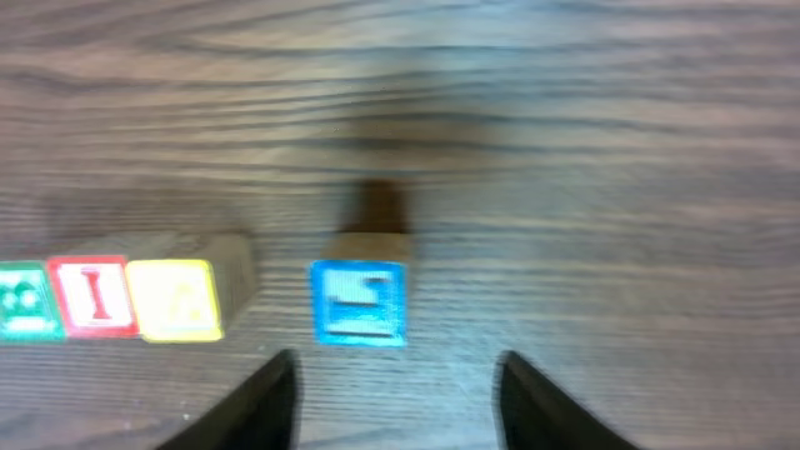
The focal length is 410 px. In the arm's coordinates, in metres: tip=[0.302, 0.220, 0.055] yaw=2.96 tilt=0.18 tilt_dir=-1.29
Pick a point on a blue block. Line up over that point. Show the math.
Blue block: pixel (356, 286)
Going straight down, the gripper lands at: (405, 306)
Gap right in the image ≈ -0.015 m
Gap up in the image ≈ 0.005 m
Image right, in the arm's axes = (cos(yaw), sin(yaw)) = (cos(2.96), sin(2.96)) = (-0.984, 0.181)
Image up, in the arm's axes = (-sin(yaw), cos(yaw)) = (-0.181, -0.984)
Move = gap right * image right + gap up * image up = -0.015 * (-0.984, 0.181) + 0.005 * (-0.181, -0.984) = (0.014, -0.008) m
Target = tip + move = (0.302, 0.220) + (0.014, -0.008) = (0.316, 0.212) m
Length of the move = sqrt(0.014^2 + (-0.008)^2) = 0.016 m
Lined up already (within 0.02 m)? 0.016 < 0.02, so yes
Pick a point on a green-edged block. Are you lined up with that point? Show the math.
Green-edged block: pixel (29, 308)
Going straight down, the gripper lands at: (405, 306)
Gap right in the image ≈ -0.134 m
Gap up in the image ≈ -0.009 m
Image right, in the arm's axes = (cos(yaw), sin(yaw)) = (cos(2.96), sin(2.96)) = (-0.984, 0.181)
Image up, in the arm's axes = (-sin(yaw), cos(yaw)) = (-0.181, -0.984)
Move = gap right * image right + gap up * image up = -0.134 * (-0.984, 0.181) + (-0.009) * (-0.181, -0.984) = (0.133, -0.015) m
Target = tip + move = (0.302, 0.220) + (0.133, -0.015) = (0.435, 0.205) m
Length of the move = sqrt(0.133^2 + (-0.015)^2) = 0.134 m
Lined up (within 0.02 m)? 0.134 >= 0.02, so no
